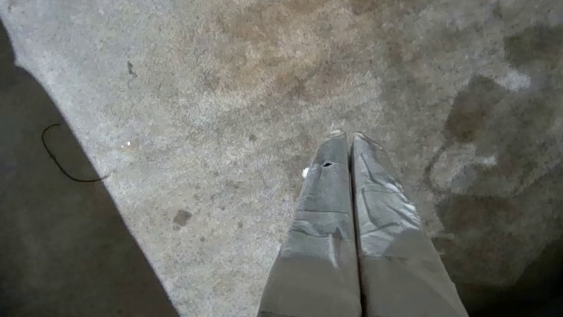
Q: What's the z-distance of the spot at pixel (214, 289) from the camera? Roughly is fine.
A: 22 in
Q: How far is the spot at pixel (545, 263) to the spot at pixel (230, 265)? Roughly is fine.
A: 16 in
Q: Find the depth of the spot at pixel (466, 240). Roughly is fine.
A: 20 in
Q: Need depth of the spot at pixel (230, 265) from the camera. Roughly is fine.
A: 21 in
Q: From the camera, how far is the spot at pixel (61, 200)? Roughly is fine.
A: 22 in
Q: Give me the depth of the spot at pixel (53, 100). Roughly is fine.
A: 21 in
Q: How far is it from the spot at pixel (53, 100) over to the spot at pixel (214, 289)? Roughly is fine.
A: 12 in
